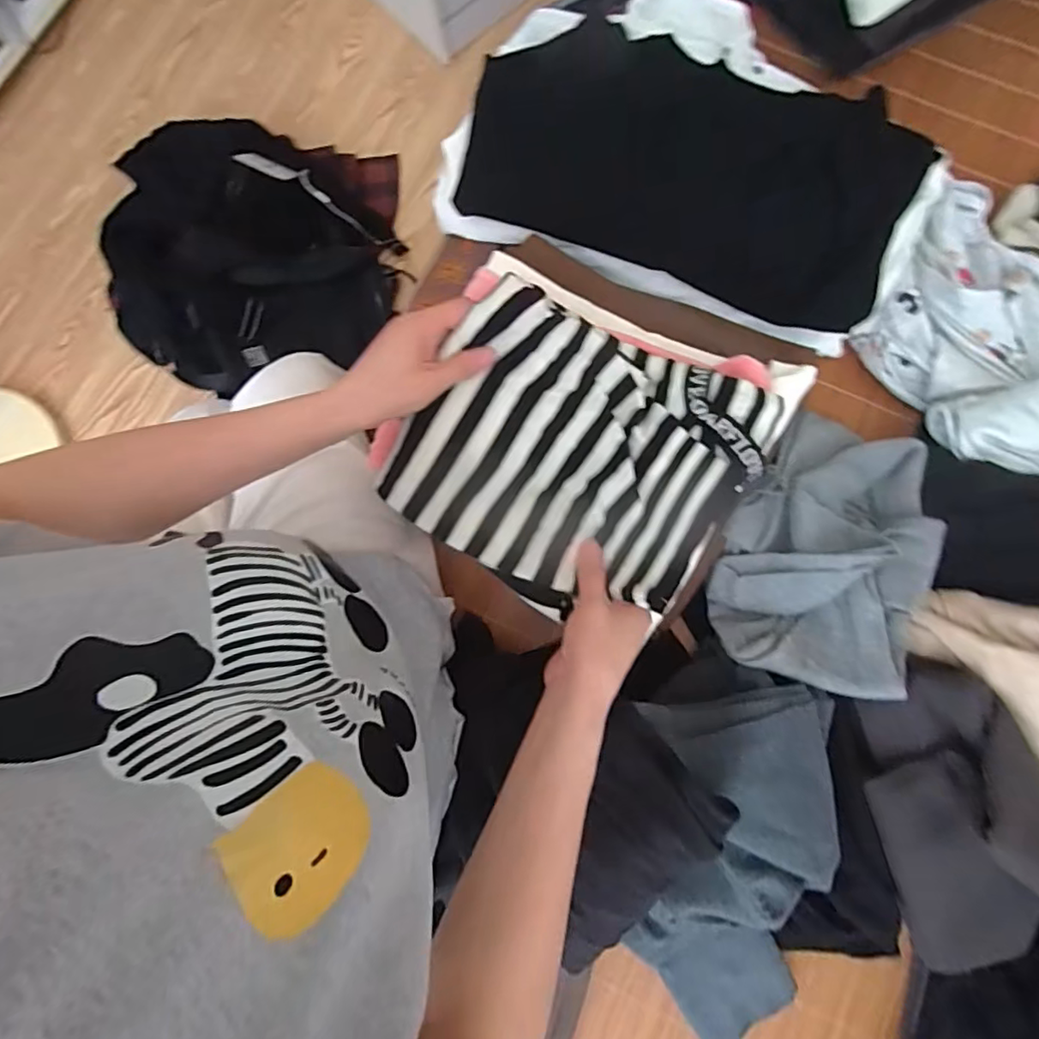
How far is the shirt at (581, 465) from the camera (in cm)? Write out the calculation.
Endpoints: (445, 343), (741, 496)
Actual size ≈ 27.0 cm
Apparent size = √((741 - 445)² + (496 - 343)²) = 333 px
Focal length ≈ 570 px
Depth = focal length · actual size / apparent size = 570 · 27.0 / 333 = 46.2 cm
